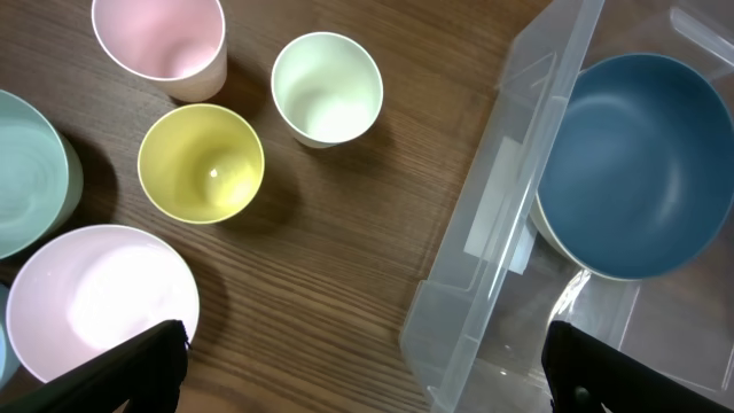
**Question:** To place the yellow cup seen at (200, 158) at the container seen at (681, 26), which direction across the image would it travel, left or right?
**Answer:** Right

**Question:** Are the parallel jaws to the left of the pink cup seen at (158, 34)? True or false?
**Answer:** False

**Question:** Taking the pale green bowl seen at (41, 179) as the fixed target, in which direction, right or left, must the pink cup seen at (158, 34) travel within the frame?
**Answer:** Left

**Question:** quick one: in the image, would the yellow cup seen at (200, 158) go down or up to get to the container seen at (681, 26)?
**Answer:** Up

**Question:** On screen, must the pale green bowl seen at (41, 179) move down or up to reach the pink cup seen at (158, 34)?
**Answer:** Up

